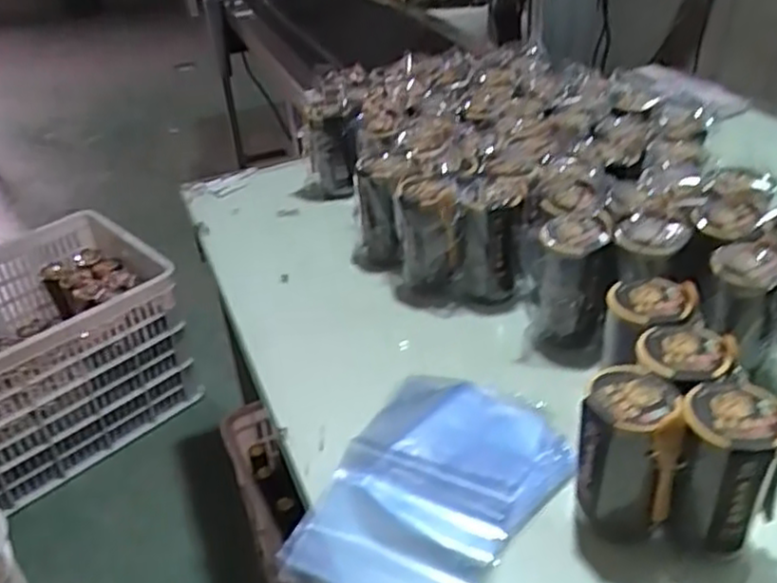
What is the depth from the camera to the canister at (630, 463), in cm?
57.3
